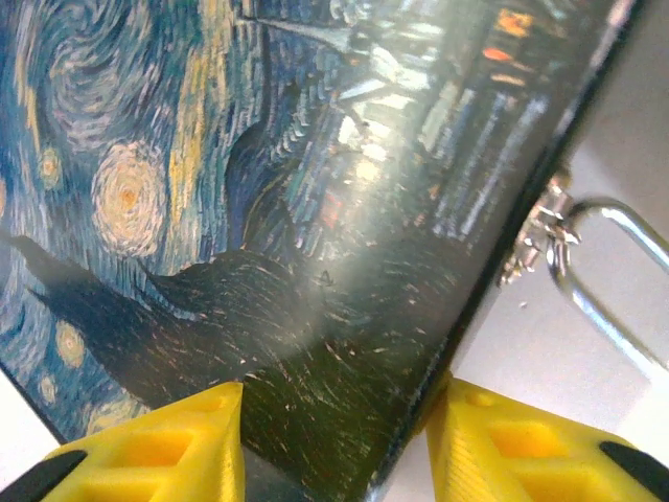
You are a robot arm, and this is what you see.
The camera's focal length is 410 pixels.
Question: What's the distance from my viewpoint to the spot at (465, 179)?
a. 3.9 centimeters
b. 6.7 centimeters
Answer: b

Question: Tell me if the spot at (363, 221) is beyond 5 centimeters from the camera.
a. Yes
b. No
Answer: a

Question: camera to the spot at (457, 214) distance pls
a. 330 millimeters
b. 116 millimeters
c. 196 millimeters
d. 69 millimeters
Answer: d

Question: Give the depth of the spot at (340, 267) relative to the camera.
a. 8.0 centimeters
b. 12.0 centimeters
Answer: a

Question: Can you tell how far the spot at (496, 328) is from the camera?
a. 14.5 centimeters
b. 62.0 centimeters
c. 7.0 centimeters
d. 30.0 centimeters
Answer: a

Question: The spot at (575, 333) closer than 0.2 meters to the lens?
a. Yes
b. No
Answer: a

